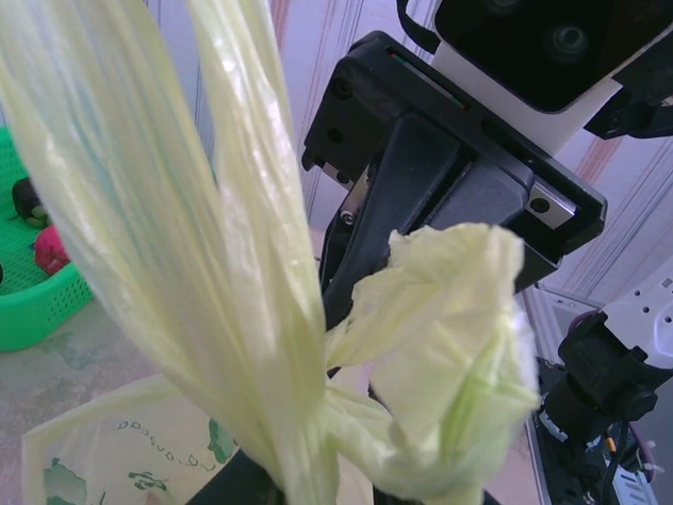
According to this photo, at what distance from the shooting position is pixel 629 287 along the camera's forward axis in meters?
0.719

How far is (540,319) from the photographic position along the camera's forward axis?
0.661m

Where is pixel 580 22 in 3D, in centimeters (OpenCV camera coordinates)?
(5.0, -4.7, 8.5)

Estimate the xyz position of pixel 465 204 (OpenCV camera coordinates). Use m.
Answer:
(0.036, -0.013, 0.116)

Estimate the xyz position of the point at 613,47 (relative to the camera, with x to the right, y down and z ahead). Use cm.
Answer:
(5.8, -4.3, 8.6)

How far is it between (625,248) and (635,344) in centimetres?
37.0

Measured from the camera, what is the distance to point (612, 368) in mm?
399

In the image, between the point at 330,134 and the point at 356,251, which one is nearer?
the point at 356,251

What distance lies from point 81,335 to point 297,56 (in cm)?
49.2

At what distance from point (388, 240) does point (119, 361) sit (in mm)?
400

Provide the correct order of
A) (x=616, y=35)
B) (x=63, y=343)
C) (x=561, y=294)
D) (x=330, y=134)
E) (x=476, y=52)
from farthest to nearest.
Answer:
(x=561, y=294), (x=63, y=343), (x=330, y=134), (x=476, y=52), (x=616, y=35)

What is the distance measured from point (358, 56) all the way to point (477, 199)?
5.6 cm

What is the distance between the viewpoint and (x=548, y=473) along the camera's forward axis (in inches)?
16.98

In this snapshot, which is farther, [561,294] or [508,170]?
[561,294]

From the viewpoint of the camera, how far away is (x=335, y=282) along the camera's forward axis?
106 millimetres

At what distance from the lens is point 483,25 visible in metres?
0.098

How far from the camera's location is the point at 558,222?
0.138 metres

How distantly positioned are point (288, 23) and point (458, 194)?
0.613 metres

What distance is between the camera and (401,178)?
115mm

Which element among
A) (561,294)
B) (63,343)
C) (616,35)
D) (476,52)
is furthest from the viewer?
(561,294)

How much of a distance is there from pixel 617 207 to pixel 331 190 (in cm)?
46.5

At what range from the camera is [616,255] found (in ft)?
2.284

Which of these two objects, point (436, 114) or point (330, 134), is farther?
point (330, 134)
